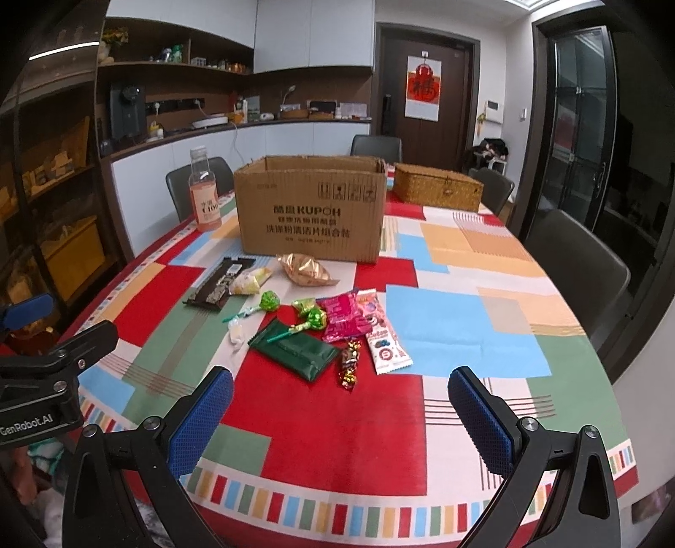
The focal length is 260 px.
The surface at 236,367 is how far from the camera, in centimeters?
25.5

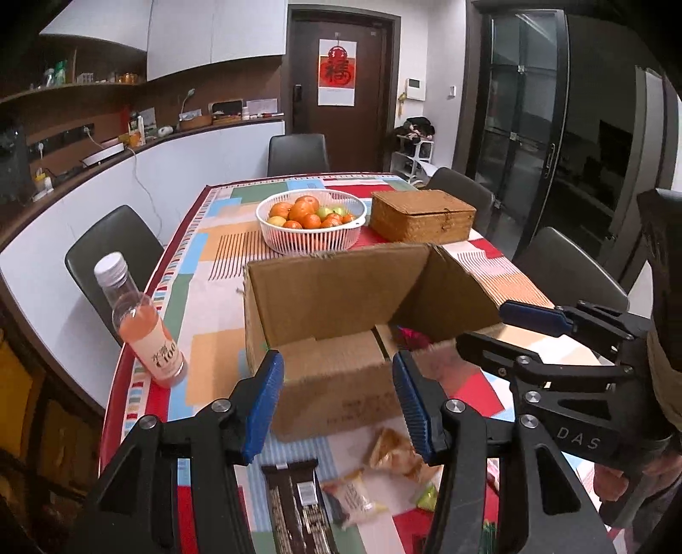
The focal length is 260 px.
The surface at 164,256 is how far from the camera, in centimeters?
55.8

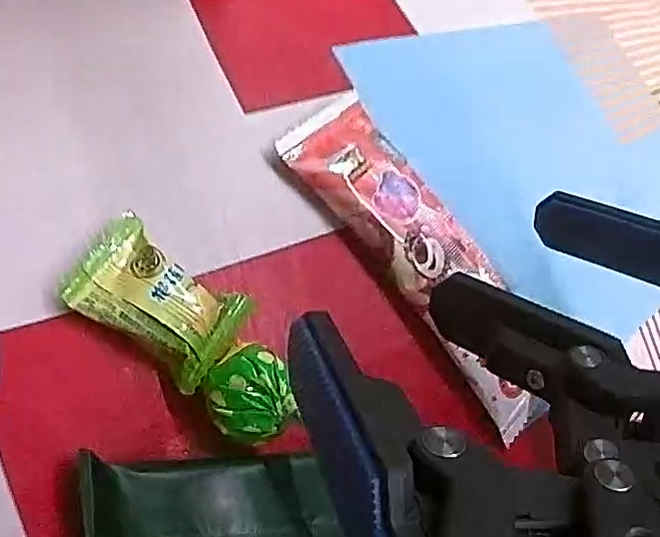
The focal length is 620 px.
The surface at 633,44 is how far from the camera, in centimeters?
35.3

